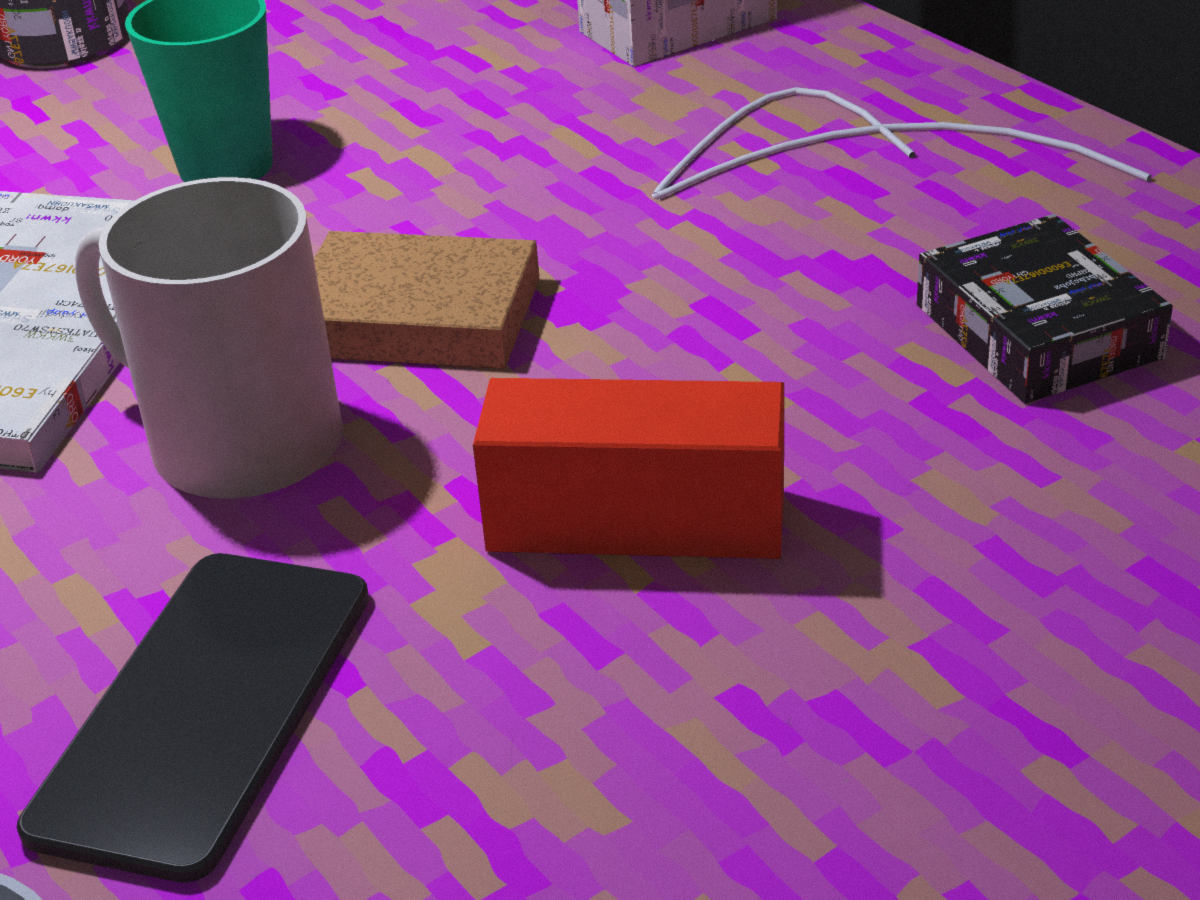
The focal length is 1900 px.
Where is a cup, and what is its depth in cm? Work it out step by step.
Location: (208, 83)
Opposite edges: (149, 92), (269, 87)
Size in the image = √((269 − 149)² + (92 − 87)²) = 120 px
Actual size ≈ 6.0 cm
Depth = focal length × actual size ÷ size in the image = 1900 × 6.0 ÷ 120 = 95.0 cm
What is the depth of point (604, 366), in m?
0.85
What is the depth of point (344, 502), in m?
0.79
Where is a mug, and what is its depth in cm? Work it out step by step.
Location: (220, 336)
Opposite edges: (180, 184), (234, 497)
Size in the image = √((234 − 180)² + (497 − 184)²) = 318 px
Actual size ≈ 13.2 cm
Depth = focal length × actual size ÷ size in the image = 1900 × 13.2 ÷ 318 = 78.9 cm
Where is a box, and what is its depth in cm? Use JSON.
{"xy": [425, 297], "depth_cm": 86.5}
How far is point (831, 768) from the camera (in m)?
0.65
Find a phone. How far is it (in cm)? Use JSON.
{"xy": [195, 719], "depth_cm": 67.8}
